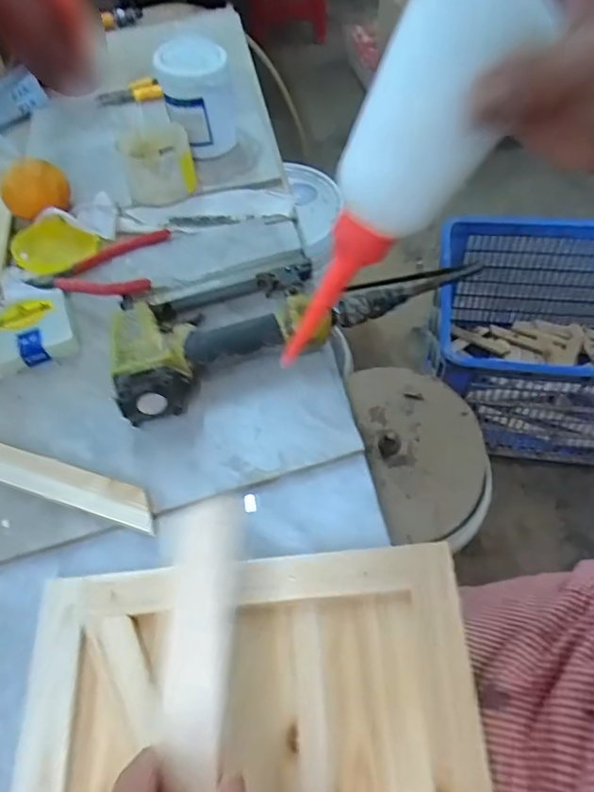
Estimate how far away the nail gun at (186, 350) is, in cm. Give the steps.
Opposite edges: (110, 358), (306, 305)
Actual size ≈ 16.8 cm
Size in pixels = sqrt((306 - 110)^2 + (358 - 305)^2) = 203 px
Focal length ≈ 530 px
Distance = focal length * actual size / size in pixels = 530 * 16.8 / 203 = 43.9 cm
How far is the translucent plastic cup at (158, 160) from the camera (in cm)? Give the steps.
Opposite edges: (149, 125), (168, 205)
Actual size ≈ 9.1 cm
Size in pixels = sqrt((168 - 149)^2 + (205 - 125)^2) = 82 px
Distance = focal length * actual size / size in pixels = 530 * 9.1 / 82 = 58.8 cm
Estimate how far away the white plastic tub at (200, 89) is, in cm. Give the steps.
Opposite edges: (185, 34), (209, 158)
Actual size ≈ 14.4 cm
Size in pixels = sqrt((209 - 185)^2 + (158 - 34)^2) = 126 px
Distance = focal length * actual size / size in pixels = 530 * 14.4 / 126 = 60.6 cm
